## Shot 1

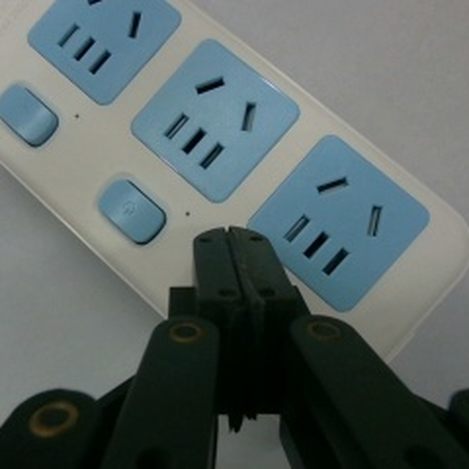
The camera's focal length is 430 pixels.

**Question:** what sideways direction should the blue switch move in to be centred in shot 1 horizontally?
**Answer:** right

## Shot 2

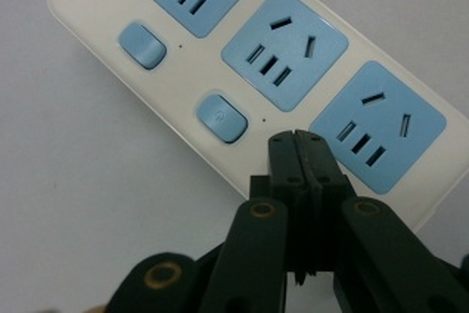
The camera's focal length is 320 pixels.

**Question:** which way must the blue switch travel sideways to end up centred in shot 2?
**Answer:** right

